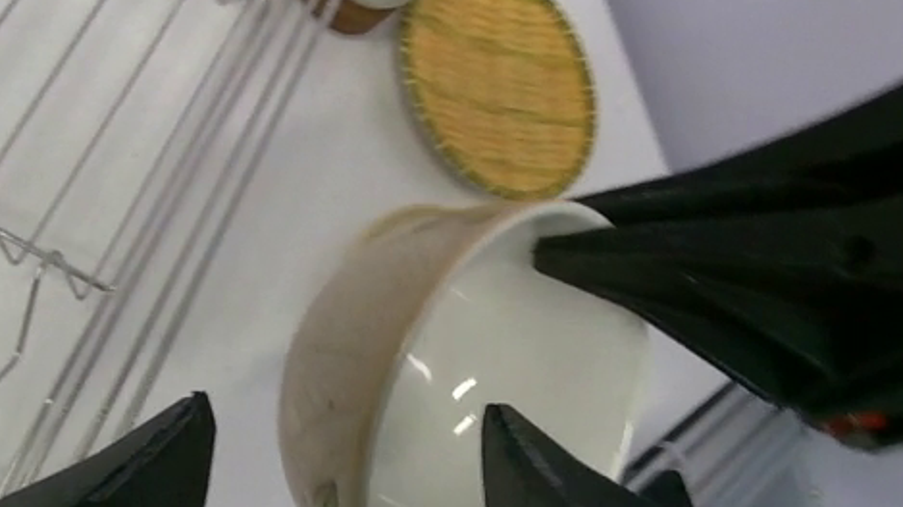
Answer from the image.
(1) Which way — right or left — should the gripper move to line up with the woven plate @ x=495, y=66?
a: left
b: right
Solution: b
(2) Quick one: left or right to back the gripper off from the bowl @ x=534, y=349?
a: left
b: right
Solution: a
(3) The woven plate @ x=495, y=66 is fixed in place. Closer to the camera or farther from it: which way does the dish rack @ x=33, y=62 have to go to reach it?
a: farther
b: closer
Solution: a
